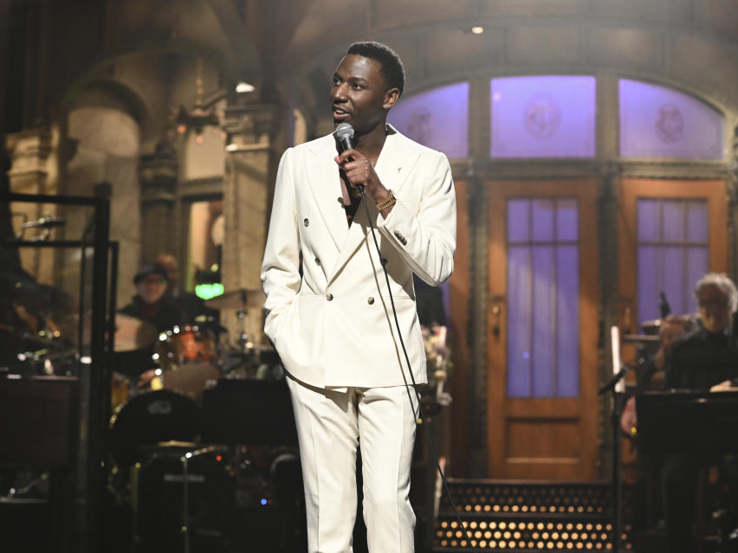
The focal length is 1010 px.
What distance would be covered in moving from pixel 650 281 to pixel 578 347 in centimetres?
81

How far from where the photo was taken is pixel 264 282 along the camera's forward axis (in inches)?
93.7

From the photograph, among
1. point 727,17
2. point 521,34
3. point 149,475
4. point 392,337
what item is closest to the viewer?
point 392,337

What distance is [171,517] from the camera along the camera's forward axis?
572 centimetres

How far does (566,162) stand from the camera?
8529 mm

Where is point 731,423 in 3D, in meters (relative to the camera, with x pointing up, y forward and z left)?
(-0.66, 4.57, -1.64)

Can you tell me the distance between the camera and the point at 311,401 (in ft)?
7.24

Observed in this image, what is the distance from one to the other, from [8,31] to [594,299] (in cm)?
529

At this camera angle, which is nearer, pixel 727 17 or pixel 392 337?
pixel 392 337

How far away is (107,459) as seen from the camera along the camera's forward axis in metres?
5.82

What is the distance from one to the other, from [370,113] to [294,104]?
587 centimetres

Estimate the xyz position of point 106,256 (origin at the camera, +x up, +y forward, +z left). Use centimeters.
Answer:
(7, 375, 97)

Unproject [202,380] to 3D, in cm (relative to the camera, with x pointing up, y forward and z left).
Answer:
(-64, 621, 102)

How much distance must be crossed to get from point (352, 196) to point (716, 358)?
154 inches

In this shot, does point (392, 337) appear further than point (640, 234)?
No

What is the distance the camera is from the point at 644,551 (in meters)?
6.03

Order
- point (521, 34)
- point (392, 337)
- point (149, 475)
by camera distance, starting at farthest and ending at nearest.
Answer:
1. point (521, 34)
2. point (149, 475)
3. point (392, 337)

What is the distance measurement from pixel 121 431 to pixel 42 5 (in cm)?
433

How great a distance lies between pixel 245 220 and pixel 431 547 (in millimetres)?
3095

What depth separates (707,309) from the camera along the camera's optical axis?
578 cm

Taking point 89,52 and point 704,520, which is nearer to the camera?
point 704,520

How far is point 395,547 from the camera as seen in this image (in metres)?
2.13

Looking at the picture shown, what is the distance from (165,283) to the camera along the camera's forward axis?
7.61m
